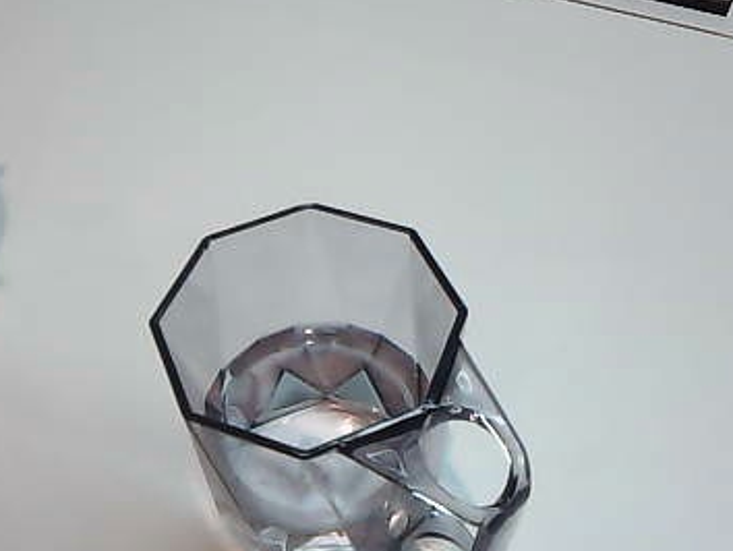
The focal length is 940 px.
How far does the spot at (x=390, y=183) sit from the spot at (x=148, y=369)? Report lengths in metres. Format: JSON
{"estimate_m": 0.137}

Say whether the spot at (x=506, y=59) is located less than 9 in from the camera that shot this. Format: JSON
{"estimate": false}

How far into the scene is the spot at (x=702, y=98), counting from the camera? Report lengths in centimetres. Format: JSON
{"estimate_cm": 45.0}

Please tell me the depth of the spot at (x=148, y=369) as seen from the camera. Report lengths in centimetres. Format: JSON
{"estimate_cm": 35.5}

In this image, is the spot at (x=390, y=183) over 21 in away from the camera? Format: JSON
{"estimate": false}

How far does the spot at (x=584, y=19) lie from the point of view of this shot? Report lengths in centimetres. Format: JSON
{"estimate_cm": 49.0}

